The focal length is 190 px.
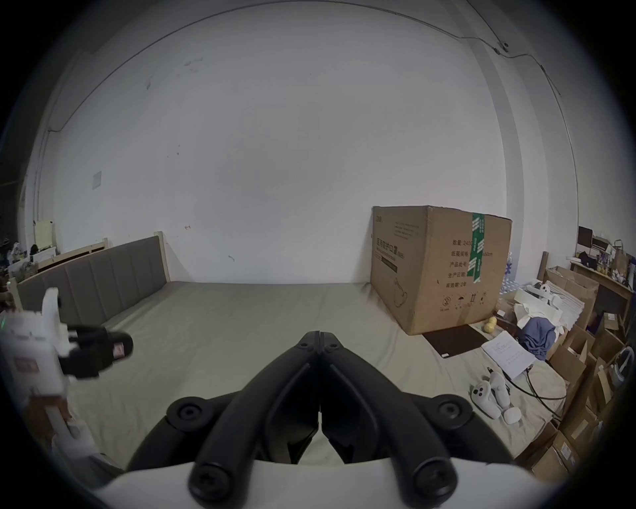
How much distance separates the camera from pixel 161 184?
1.015m

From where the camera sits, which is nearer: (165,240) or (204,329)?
(204,329)

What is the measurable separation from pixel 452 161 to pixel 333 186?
96.2 cm

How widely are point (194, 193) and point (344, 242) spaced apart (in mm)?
1064

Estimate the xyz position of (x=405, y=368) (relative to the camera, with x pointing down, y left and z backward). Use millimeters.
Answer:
(353, -272, -476)

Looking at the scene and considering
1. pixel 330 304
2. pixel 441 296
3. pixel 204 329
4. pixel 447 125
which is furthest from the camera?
pixel 447 125

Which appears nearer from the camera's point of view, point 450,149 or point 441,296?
point 441,296

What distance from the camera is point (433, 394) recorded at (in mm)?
358

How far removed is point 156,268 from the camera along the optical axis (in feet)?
3.335

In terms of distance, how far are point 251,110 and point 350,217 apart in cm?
97.6

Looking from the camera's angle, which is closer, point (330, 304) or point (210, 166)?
point (330, 304)

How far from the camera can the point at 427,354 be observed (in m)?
0.526

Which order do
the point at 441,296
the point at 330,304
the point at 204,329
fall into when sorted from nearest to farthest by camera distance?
the point at 441,296 < the point at 204,329 < the point at 330,304

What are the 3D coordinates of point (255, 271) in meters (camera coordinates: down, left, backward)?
(0.112, 0.410, -1.197)

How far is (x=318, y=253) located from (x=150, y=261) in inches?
46.20

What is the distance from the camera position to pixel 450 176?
3.574 ft

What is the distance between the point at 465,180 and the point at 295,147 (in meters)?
1.290

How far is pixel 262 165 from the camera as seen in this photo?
104.7cm

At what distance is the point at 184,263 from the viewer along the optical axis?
1.160m

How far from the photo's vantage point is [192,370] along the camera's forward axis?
0.432 meters

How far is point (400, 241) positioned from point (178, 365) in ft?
3.216

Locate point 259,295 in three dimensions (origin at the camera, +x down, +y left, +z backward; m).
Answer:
(0.226, 0.328, -1.014)

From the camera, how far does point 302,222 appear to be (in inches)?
44.98
